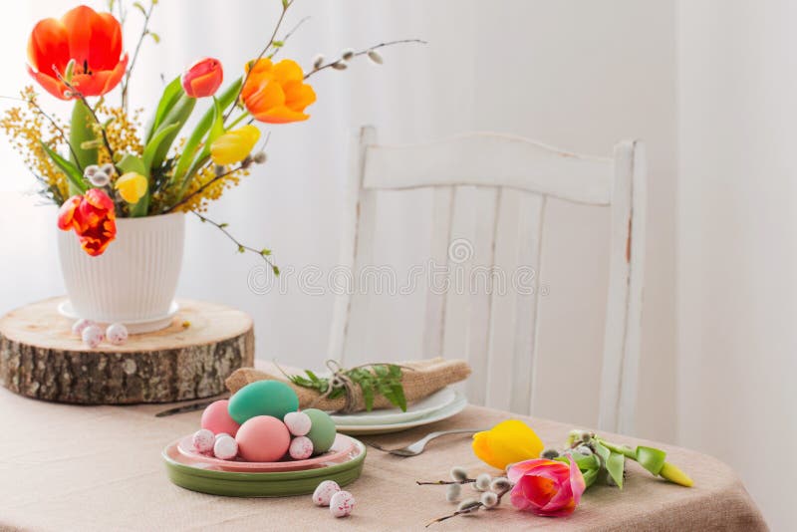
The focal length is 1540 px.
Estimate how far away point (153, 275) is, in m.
1.593
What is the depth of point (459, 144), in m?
1.751
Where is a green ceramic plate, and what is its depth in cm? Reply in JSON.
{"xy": [260, 480], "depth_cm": 122.1}
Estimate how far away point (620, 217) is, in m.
1.598
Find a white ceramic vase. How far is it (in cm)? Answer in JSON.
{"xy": [127, 274], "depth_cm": 157.4}
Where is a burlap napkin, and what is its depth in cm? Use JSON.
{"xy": [411, 384], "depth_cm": 145.6}
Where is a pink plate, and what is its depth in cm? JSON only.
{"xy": [271, 466], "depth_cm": 122.7}
